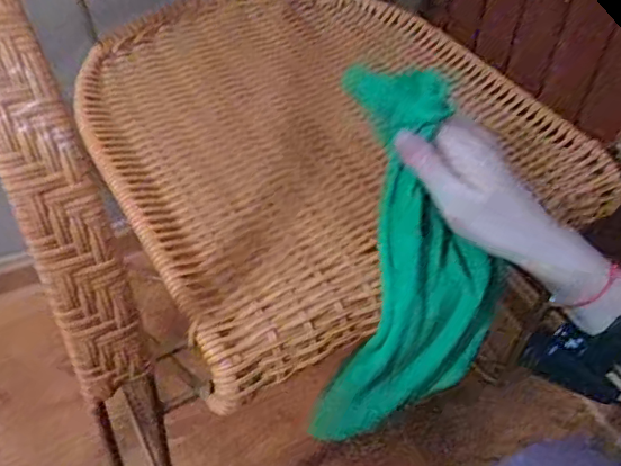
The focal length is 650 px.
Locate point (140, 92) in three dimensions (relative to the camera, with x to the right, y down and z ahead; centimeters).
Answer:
(-15.9, -13.0, 60.5)

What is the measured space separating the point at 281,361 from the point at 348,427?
160 millimetres

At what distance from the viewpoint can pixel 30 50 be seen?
1.048ft

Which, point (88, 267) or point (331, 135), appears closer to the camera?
point (88, 267)

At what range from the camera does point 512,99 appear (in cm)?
64.1

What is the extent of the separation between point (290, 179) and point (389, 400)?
20.3 cm

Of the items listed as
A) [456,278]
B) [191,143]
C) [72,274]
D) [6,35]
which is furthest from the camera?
[191,143]

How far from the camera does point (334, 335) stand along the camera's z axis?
447 mm

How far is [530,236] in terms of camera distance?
0.435 m

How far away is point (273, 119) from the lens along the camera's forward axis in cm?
60.0

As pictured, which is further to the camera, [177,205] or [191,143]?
[191,143]

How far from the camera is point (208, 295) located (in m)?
0.445

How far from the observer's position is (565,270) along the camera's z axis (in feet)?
1.421

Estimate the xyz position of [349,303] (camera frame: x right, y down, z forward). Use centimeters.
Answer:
(2.7, 4.9, 45.3)

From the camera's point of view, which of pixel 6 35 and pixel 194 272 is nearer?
pixel 6 35

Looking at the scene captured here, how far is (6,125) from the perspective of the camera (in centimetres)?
31.6

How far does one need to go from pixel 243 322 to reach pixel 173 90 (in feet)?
0.913

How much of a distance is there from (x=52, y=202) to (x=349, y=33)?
0.469 meters

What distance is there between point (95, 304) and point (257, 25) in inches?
16.94

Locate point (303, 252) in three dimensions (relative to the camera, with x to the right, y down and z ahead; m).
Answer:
(-0.005, 0.015, 0.480)

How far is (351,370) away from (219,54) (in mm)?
342

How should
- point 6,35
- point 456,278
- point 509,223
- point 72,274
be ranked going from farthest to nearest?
point 456,278 → point 509,223 → point 72,274 → point 6,35

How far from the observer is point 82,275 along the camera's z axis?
0.349 meters
